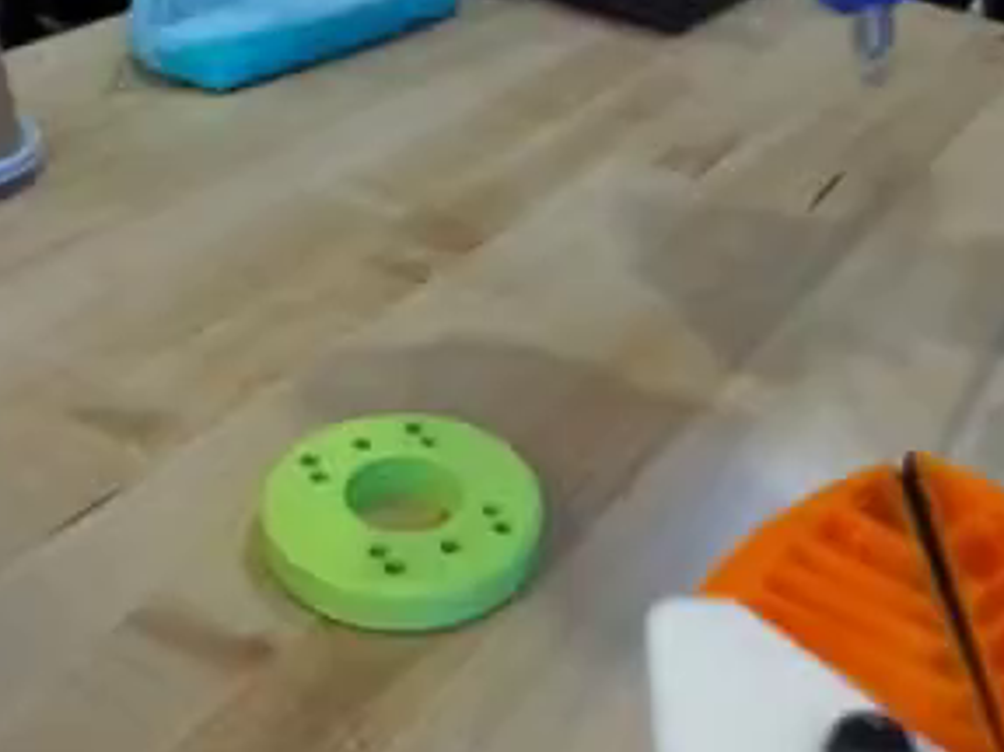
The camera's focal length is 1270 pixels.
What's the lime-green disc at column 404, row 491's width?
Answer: ~8.6 cm
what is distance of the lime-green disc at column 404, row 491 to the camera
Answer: ~42.4 cm
